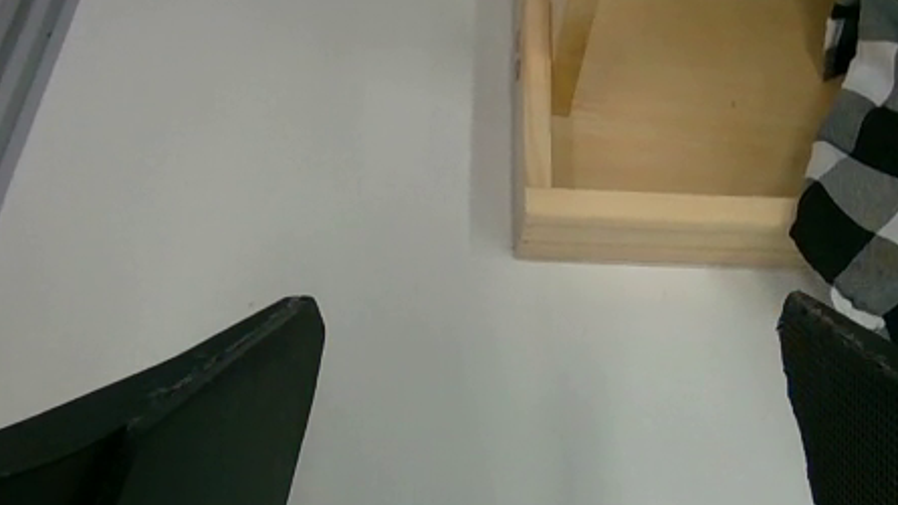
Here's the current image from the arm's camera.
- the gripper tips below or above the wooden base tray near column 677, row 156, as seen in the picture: below
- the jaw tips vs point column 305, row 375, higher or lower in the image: higher
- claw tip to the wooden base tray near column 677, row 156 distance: 0.327 meters
